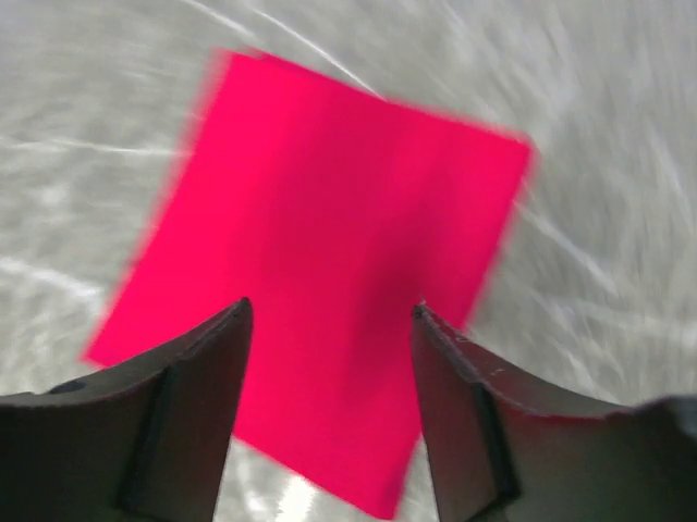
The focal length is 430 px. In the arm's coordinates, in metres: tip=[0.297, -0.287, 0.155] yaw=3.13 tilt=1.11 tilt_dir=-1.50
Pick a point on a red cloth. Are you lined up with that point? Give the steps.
Red cloth: pixel (332, 203)
Where the gripper would land, going straight down: (369, 333)
Offset right in the image ≈ -0.023 m
Offset up in the image ≈ 0.082 m
Image right, in the arm's axes = (cos(yaw), sin(yaw)) = (cos(3.13), sin(3.13)) = (-1.000, 0.012)
Image up, in the arm's axes = (-sin(yaw), cos(yaw)) = (-0.012, -1.000)
Move = offset right × image right + offset up × image up = -0.023 × (-1.000, 0.012) + 0.082 × (-0.012, -1.000) = (0.022, -0.082) m
Goal = tip + move = (0.297, -0.287) + (0.022, -0.082) = (0.319, -0.369) m
Distance to move = √(0.022² + (-0.082)²) = 0.085 m
Lined up (within 0.02 m)? 0.085 ≥ 0.02, so no
